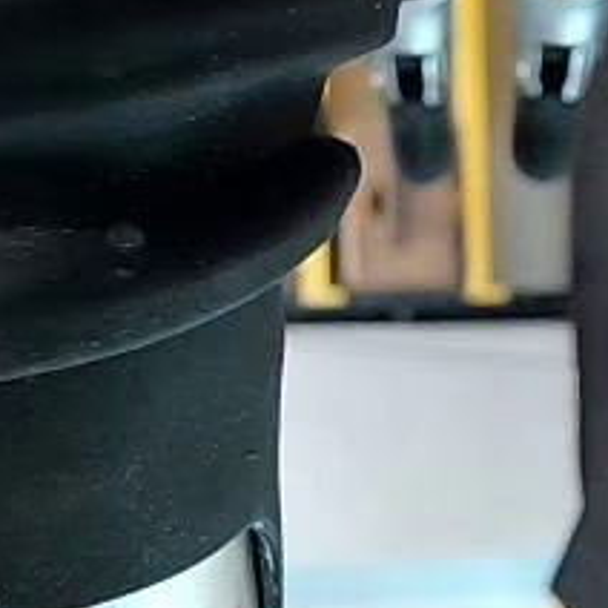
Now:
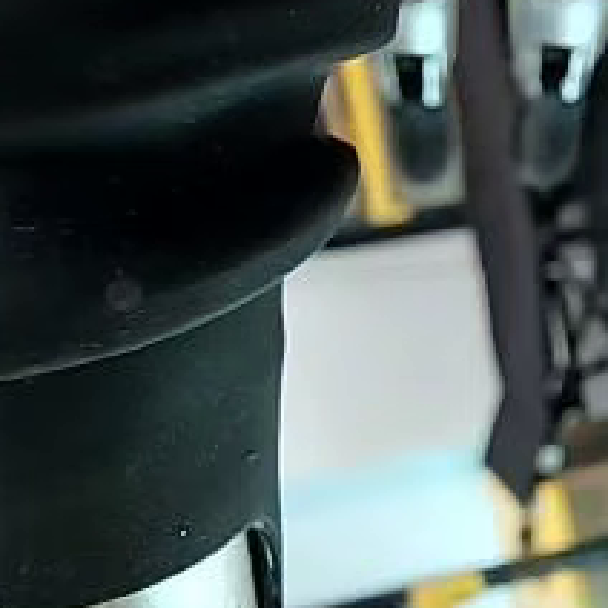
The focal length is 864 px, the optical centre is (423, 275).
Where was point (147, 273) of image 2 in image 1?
on the gripper
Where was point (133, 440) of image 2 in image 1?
on the gripper
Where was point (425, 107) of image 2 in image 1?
on the gripper
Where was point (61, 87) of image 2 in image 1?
on the gripper
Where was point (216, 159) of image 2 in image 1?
on the gripper
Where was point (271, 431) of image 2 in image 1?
on the gripper
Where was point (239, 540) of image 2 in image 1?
on the gripper
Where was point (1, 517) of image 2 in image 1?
on the gripper
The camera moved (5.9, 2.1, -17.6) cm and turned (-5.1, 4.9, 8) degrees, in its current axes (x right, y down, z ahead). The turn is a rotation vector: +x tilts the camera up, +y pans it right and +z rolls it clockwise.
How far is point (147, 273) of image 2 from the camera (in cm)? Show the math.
Same point in image 1: it moves with the camera, so can't triangulate
Depth by eye ~ 5.8 cm
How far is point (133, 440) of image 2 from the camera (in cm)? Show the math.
Same point in image 1: it moves with the camera, so can't triangulate
Depth by eye ~ 6.8 cm
